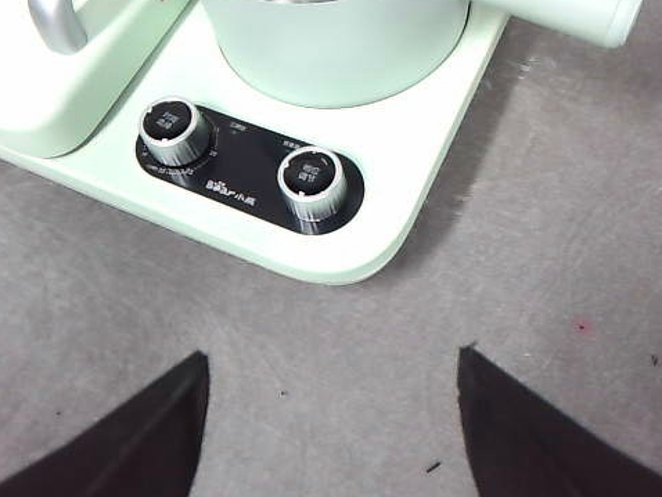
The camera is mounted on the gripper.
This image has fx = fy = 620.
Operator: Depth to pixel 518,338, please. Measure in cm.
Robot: 33.6 centimetres
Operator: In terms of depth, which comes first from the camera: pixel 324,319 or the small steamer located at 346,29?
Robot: the small steamer located at 346,29
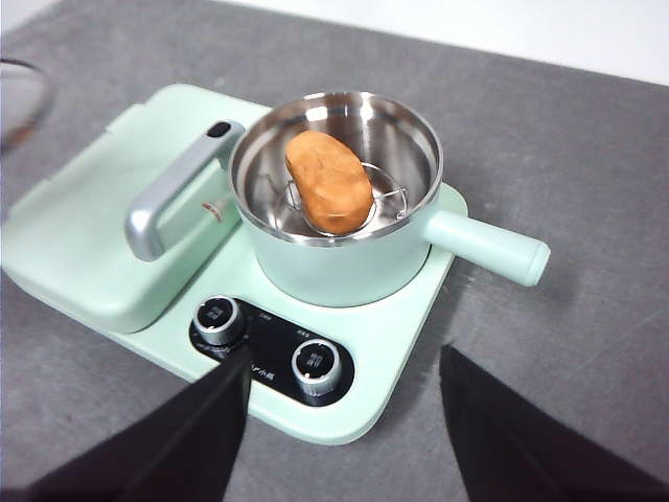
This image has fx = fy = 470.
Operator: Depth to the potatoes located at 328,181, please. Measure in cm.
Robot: 33.6 centimetres
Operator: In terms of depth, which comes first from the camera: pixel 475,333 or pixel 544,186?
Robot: pixel 475,333
